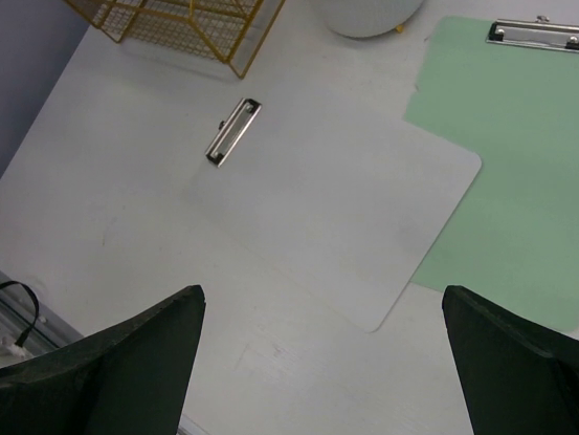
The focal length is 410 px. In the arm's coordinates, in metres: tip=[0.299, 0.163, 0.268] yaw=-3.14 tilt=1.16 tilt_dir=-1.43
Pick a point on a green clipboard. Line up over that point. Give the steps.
Green clipboard: pixel (547, 117)
Spot straight below the gripper: (412, 335)
Error right in the picture ≈ 0.150 m
Error up in the picture ≈ 0.210 m
Picture right, in the arm's axes = (cos(yaw), sin(yaw)) = (cos(-3.14), sin(-3.14)) = (-1.000, -0.002)
Picture up, in the arm's axes = (-sin(yaw), cos(yaw)) = (0.002, -1.000)
Move = error right · picture right + error up · picture up = 0.150 · (-1.000, -0.002) + 0.210 · (0.002, -1.000) = (-0.150, -0.210) m
Goal = tip + move = (0.299, 0.163) + (-0.150, -0.210) = (0.149, -0.047) m
Distance to move = √((-0.150)² + (-0.210)²) = 0.258 m
Lined up before the move (within 0.02 m)? 0.258 ≥ 0.02, so no
